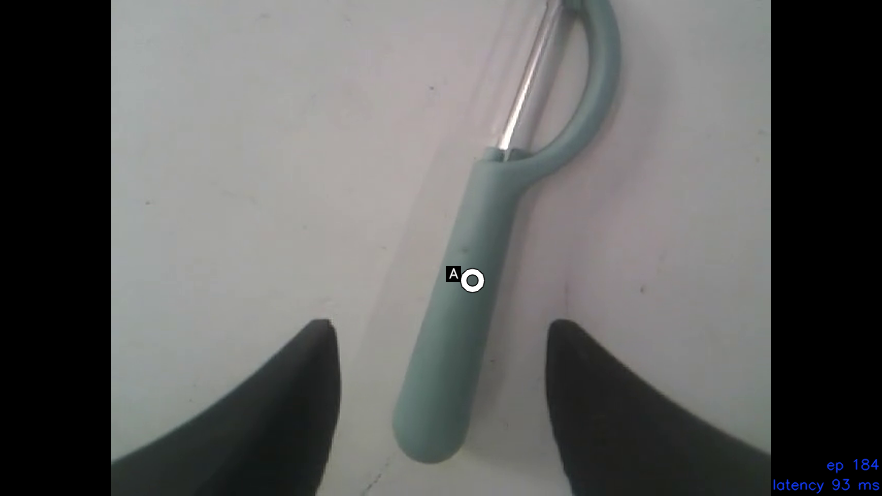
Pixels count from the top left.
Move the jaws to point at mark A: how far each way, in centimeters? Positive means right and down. [1.1, -0.2]
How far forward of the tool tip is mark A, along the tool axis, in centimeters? 4.0
